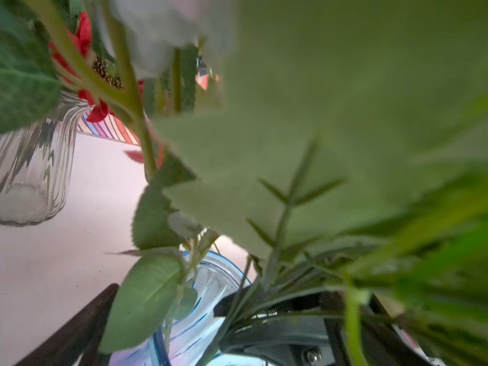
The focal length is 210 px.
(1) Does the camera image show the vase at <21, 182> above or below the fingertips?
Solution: Above
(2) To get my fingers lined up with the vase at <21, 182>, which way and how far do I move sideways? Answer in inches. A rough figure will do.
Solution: Left by 10 in
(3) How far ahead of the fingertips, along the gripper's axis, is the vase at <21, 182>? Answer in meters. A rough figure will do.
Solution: 0.17 m
